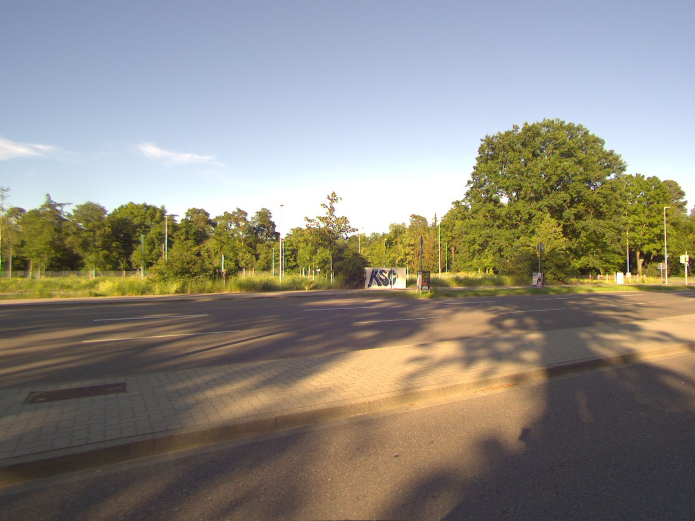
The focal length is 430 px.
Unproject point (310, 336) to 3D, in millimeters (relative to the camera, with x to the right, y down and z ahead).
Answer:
(-750, 1472, 8669)

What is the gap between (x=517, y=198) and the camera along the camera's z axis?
50083 mm

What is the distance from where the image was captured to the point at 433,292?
21.7 metres

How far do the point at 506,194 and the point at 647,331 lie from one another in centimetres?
5350

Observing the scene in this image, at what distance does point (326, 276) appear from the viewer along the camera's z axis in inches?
1103

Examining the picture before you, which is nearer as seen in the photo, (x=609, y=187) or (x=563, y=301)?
(x=563, y=301)

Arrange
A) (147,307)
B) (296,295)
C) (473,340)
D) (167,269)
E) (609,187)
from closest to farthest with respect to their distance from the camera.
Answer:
(473,340), (147,307), (296,295), (167,269), (609,187)

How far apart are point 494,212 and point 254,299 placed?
47.8 metres

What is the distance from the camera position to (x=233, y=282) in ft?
81.0

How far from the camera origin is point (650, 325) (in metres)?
9.16

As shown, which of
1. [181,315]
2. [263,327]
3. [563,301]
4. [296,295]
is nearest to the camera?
[263,327]

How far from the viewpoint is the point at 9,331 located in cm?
910

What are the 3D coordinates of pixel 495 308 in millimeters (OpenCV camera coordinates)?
(4890, 1523, 13929)

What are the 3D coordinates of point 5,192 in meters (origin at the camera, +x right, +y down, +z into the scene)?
(-27.48, -5.23, 35.34)

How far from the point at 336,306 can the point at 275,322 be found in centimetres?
402

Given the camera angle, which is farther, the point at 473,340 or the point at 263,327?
the point at 263,327

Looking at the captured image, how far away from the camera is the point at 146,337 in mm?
8531

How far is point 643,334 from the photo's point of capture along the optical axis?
8101mm

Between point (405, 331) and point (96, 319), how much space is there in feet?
25.8

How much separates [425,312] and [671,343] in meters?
6.44

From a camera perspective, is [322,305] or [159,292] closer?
[322,305]

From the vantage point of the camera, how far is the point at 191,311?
12.8 m

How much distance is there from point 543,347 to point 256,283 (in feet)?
67.3
